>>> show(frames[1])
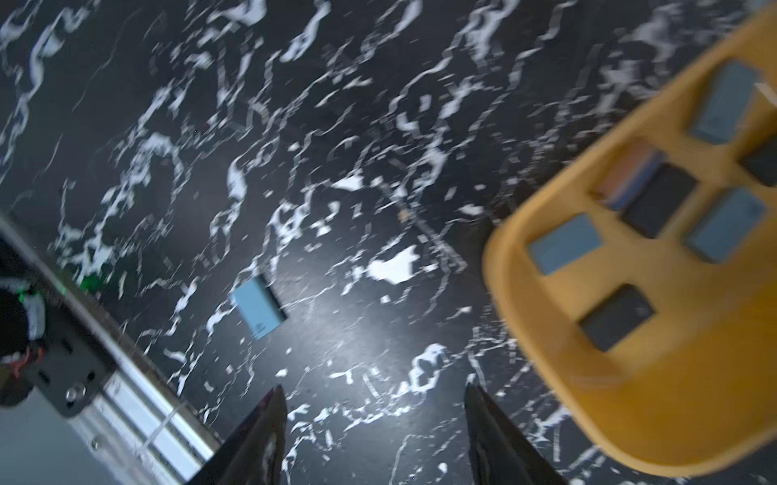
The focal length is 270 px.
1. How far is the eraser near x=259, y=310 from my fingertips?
The straight-line distance between the gripper tips and the eraser near x=259, y=310 is 0.164 meters.
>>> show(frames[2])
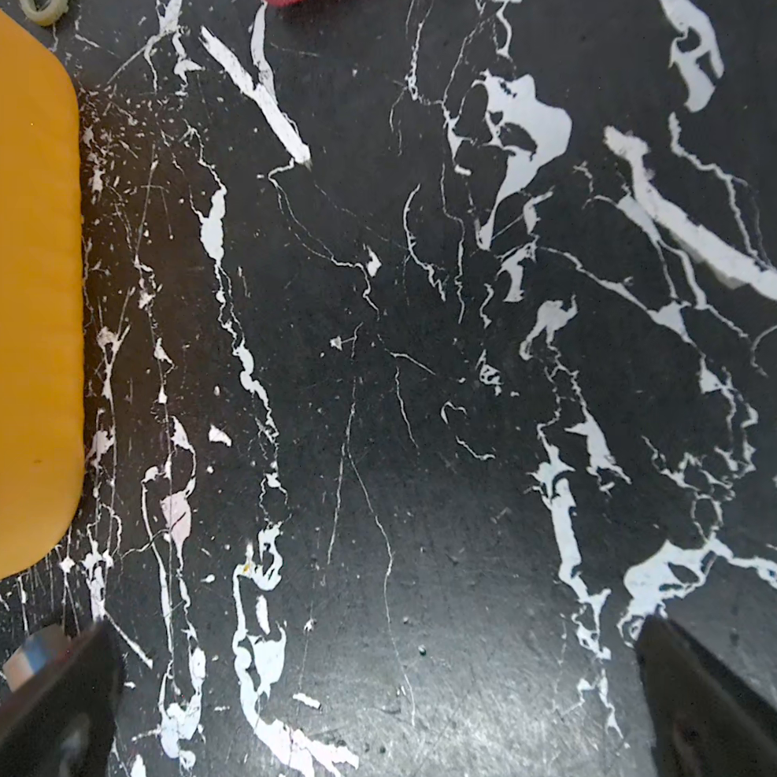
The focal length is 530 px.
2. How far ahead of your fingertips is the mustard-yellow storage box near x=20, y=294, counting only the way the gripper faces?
Projected onto the approach axis, the distance from the fingertips to the mustard-yellow storage box near x=20, y=294 comes to 0.119 meters.
